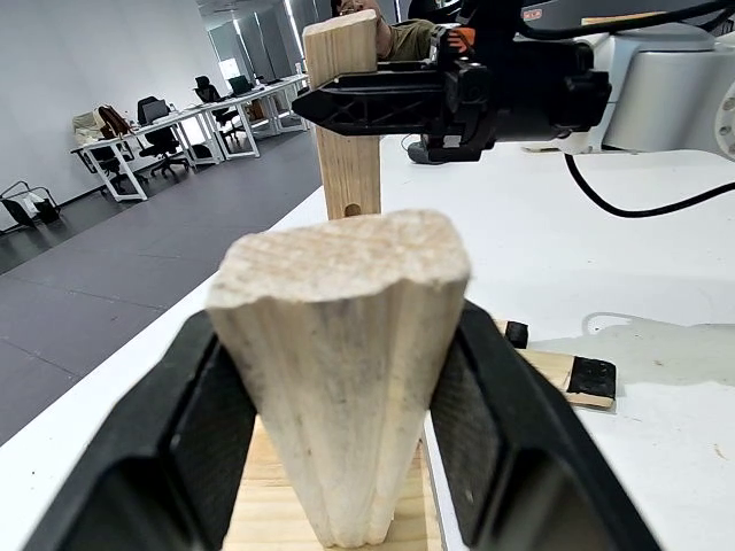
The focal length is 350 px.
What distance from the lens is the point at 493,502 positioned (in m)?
0.060

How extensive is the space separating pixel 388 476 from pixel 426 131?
6.22 inches

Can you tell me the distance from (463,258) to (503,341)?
0.060ft

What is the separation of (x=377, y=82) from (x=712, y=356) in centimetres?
30.0

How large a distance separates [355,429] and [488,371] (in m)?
0.040

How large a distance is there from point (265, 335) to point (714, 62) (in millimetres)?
233

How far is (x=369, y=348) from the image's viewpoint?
66 mm

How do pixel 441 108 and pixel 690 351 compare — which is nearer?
pixel 441 108

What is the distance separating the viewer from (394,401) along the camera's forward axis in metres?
0.078

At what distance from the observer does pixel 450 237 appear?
66 mm

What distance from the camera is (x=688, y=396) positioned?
0.231 m

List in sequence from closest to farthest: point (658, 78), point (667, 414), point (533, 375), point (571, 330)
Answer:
point (533, 375), point (658, 78), point (667, 414), point (571, 330)

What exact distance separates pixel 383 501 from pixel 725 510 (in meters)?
0.194

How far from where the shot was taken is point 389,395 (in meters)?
0.076

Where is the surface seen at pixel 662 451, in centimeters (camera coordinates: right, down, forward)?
(17.8, 9.7, 20.7)

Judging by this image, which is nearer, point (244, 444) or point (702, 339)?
point (244, 444)

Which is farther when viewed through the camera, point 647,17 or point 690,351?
point 690,351

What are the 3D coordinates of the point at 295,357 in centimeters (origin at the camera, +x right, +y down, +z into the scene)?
(-1.3, 1.3, 6.7)

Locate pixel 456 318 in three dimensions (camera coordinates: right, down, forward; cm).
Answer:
(1.7, 0.6, 6.5)

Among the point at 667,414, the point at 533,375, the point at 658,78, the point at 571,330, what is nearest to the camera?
the point at 533,375

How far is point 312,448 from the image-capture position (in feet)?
0.300

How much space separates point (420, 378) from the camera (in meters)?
0.073

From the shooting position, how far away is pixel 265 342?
0.065m
